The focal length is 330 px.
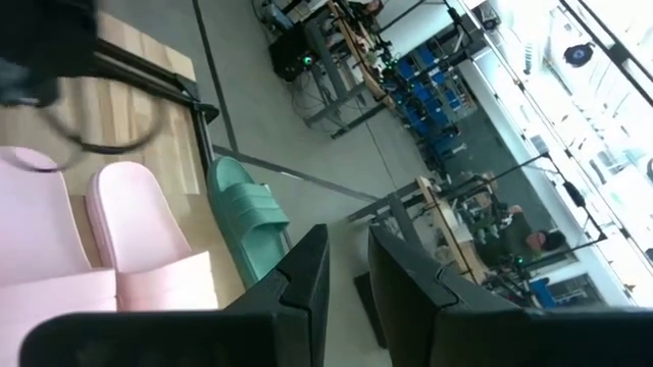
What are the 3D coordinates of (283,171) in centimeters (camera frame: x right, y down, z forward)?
(-35.0, -8.2, 284.9)

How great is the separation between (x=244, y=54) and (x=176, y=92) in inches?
111.77

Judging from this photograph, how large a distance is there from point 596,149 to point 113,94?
5043mm

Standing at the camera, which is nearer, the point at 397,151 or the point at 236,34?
the point at 236,34

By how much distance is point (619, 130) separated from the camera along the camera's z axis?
3735 mm

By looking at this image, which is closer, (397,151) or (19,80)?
(19,80)

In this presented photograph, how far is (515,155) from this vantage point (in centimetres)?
447.8

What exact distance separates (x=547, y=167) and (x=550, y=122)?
1.061 metres

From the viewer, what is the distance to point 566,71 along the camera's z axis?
4.186m

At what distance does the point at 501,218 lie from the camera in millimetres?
3199

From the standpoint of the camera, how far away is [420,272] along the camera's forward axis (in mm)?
73

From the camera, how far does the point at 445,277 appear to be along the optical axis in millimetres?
70

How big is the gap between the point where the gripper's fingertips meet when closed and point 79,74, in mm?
255

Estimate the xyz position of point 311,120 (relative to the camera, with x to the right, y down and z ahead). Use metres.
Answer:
(-0.137, -0.671, 3.692)

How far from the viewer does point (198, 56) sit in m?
2.677

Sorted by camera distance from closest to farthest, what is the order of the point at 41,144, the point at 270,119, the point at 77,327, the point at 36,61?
1. the point at 77,327
2. the point at 36,61
3. the point at 41,144
4. the point at 270,119

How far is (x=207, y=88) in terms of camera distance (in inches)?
100.99

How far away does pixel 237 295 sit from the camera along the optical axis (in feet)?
1.511

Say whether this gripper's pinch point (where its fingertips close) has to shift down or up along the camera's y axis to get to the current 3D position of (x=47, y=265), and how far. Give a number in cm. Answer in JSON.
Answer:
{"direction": "down", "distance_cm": 5.3}

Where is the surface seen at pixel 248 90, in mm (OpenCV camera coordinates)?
(-700, -844, 3079)

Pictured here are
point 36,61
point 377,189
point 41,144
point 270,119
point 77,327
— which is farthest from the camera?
point 377,189

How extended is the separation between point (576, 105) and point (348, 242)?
3.460 m

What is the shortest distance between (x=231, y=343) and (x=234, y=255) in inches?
18.63

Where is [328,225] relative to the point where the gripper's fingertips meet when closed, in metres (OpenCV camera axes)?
(0.025, 0.384, 2.913)

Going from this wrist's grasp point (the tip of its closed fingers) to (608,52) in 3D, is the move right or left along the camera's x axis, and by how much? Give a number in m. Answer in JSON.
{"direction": "right", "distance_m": 1.926}

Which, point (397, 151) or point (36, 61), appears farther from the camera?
point (397, 151)

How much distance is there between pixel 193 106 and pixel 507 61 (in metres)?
4.998
